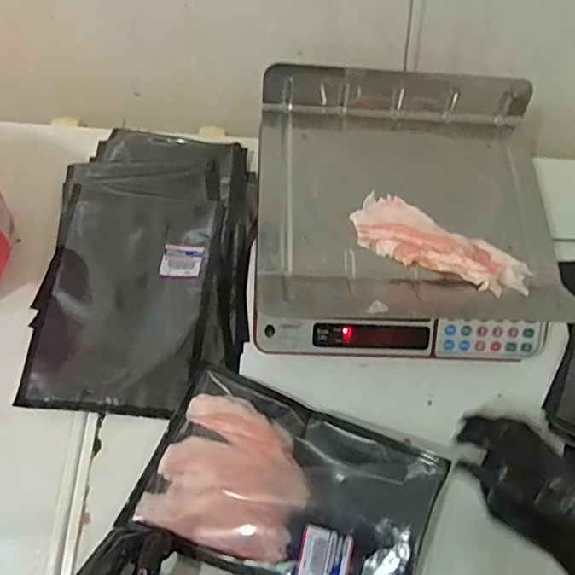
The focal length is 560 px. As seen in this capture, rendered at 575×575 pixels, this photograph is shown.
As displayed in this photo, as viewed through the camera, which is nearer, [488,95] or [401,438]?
[401,438]

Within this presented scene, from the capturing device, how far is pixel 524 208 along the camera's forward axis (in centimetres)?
69.7

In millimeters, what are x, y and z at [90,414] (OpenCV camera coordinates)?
(-220, 142, 630)

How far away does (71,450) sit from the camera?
0.613 metres

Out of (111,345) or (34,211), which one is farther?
(34,211)

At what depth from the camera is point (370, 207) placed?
66.6cm

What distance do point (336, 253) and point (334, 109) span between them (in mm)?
218

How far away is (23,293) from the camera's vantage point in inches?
27.52

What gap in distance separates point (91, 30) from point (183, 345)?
1.559 ft

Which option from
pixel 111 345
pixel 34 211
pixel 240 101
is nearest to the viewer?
pixel 111 345

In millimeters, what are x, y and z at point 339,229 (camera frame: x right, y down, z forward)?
(60, -68, 657)

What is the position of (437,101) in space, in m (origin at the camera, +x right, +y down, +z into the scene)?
(0.197, -0.244, 0.740)

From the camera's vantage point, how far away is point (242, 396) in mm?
655

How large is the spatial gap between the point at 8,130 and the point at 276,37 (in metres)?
0.398

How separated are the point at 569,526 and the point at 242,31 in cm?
70.2

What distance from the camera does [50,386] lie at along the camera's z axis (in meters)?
0.645

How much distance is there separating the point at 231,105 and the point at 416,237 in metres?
0.403

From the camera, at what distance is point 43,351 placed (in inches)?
26.10

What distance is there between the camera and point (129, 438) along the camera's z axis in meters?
0.624

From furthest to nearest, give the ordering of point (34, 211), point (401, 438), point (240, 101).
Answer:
1. point (240, 101)
2. point (34, 211)
3. point (401, 438)

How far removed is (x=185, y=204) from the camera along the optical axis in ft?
2.529

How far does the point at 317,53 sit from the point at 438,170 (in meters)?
0.254
